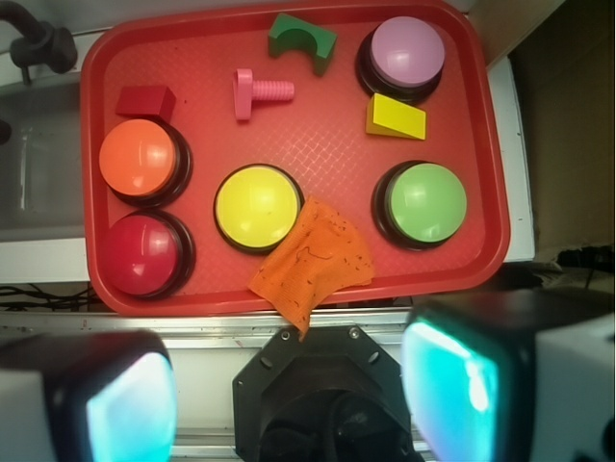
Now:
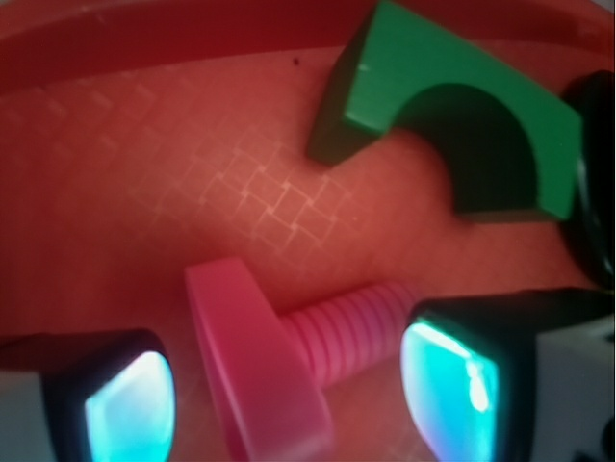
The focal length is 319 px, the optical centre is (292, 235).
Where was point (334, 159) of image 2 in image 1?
[274, 53]
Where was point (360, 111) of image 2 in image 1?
[271, 33]
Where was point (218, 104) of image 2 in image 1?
[247, 42]
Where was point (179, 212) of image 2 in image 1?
[233, 65]
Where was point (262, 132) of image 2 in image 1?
[257, 48]
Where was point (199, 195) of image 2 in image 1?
[239, 62]
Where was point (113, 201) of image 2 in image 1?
[218, 62]
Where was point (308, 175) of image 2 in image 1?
[268, 59]
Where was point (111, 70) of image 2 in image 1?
[221, 33]
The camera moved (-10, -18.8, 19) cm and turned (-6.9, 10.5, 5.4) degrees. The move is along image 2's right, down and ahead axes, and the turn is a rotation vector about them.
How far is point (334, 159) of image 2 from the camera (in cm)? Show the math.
Match in image 1: (274, 53)
Lens distortion: small
Without the rotation = (274, 53) rotated by (6.9, -10.5, -5.4) degrees = (189, -4)
Parallax in y = -4 − 159 = -163 px
Pixels from centre = -4 − 235 = -239 px
Depth = (focal length × move down − pixels from centre × move ahead) ÷ parallax = (319 × (-18.8) − (-239) × 19) ÷ (-163) = (-5997.2 − (-4541)) ÷ (-163) = -1456.2 ÷ (-163) = 8.9 cm
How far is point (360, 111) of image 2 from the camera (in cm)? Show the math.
Match in image 1: (271, 33)
Lens distortion: too large to triangulate
Estimated depth ≈ 6.0 cm
